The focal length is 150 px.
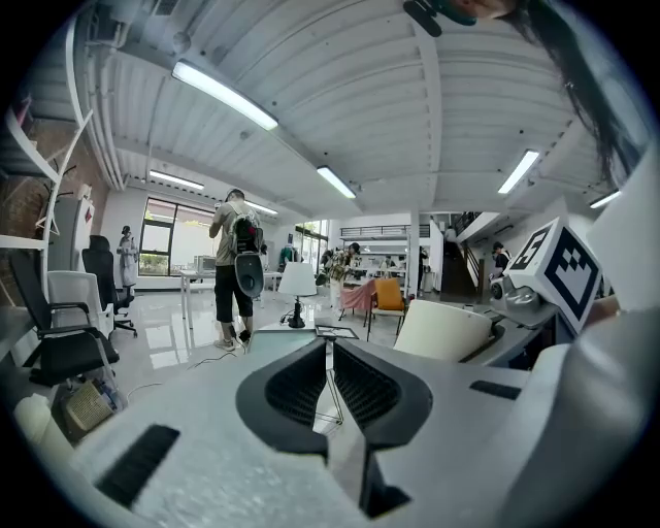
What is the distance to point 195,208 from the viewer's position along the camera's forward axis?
382.6cm

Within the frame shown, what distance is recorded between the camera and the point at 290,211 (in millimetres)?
5000

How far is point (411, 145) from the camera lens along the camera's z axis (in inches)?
74.84

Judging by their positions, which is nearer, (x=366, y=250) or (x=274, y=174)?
(x=274, y=174)

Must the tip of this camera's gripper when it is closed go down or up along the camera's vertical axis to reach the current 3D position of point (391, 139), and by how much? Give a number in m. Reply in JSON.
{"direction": "up", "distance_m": 1.872}

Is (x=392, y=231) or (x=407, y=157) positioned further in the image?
(x=392, y=231)

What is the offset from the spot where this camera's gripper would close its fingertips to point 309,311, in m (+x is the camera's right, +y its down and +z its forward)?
(-0.419, 0.995, 3.048)

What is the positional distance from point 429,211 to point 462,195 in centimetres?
95.2

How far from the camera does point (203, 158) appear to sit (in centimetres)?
215.3

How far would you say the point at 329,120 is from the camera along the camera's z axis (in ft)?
5.34

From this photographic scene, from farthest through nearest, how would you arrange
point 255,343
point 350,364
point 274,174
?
1. point 274,174
2. point 255,343
3. point 350,364

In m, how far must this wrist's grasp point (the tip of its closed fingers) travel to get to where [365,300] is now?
2.63

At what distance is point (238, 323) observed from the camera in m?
2.18

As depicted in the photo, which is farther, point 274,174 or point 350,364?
point 274,174

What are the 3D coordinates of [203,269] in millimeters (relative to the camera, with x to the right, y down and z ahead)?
(-1802, 110, 1873)

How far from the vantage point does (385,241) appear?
4093 millimetres

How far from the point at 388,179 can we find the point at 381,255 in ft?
6.43

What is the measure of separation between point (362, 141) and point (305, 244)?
3.79 m

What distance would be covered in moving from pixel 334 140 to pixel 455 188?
2890 mm

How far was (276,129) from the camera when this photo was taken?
5.407ft

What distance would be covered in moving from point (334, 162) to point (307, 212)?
2590mm

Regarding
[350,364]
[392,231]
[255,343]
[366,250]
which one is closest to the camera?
[350,364]

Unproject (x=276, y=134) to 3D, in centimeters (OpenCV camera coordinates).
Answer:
(-69.7, -169.4, 166.3)

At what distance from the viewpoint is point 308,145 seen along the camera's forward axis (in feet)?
7.05

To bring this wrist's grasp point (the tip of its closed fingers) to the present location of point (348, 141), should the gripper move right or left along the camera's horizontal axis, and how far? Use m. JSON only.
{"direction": "right", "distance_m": 0.275}

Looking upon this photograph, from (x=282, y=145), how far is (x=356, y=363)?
9.698 feet

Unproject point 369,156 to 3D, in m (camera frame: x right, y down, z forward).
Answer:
(0.688, -1.817, 2.321)
